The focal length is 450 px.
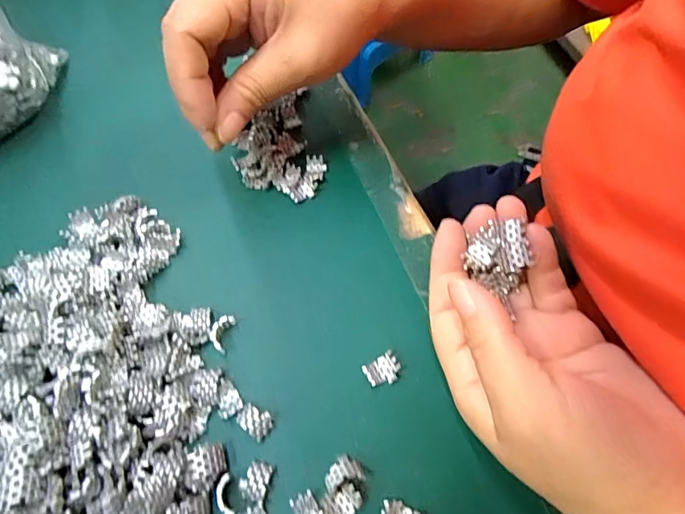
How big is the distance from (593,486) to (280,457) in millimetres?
121

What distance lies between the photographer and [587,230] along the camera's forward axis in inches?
7.70

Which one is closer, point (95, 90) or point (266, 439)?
point (266, 439)

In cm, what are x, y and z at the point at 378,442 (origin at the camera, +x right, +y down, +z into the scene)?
(1.6, 8.4, 20.3)

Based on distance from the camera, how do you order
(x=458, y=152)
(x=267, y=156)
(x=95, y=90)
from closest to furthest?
1. (x=267, y=156)
2. (x=95, y=90)
3. (x=458, y=152)

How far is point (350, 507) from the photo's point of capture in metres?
0.189

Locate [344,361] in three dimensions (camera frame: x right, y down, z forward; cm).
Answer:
(0.1, 5.2, 22.3)

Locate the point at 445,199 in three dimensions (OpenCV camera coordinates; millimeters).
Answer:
(85, -48, 374)

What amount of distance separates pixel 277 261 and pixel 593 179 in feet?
0.516

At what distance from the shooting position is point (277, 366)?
22.1 cm

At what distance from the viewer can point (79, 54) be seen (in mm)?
332

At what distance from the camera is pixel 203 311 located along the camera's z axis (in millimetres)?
226

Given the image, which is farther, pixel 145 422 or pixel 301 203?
pixel 301 203

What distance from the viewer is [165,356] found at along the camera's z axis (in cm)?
20.9

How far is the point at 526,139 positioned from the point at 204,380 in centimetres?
120.1

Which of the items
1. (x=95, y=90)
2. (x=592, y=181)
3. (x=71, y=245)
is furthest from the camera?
(x=95, y=90)

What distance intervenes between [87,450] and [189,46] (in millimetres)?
167

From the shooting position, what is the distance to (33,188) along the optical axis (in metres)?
0.284

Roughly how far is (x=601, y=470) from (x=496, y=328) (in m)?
0.054

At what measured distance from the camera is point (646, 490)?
0.142 m

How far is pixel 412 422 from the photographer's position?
0.207 meters

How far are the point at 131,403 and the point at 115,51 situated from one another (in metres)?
0.274

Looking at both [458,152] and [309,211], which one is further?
[458,152]
